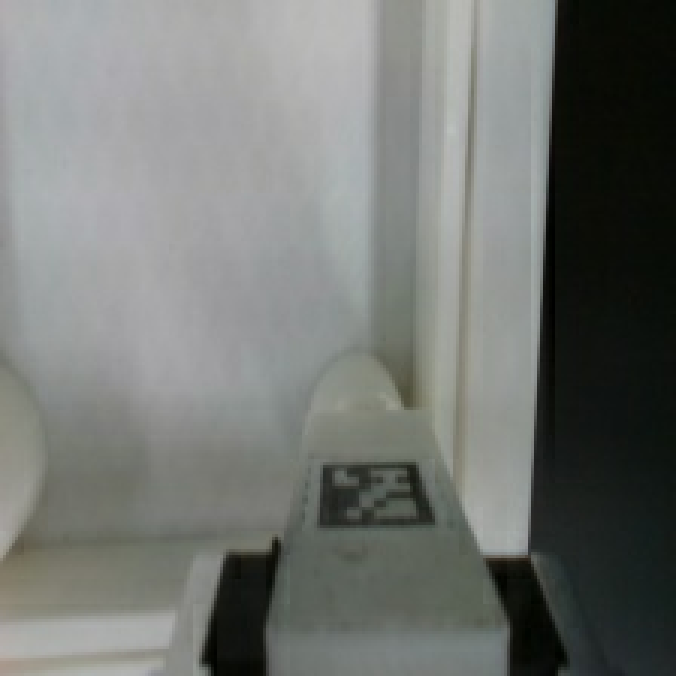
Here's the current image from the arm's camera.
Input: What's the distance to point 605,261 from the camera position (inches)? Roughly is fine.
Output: 6 inches
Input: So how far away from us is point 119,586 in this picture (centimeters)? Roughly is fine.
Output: 14 centimeters
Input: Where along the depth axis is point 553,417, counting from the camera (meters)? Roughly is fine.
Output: 0.17 meters
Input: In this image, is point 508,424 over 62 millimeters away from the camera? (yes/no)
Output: Yes
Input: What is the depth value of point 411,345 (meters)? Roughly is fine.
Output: 0.16 meters
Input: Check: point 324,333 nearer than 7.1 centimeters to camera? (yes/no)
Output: No
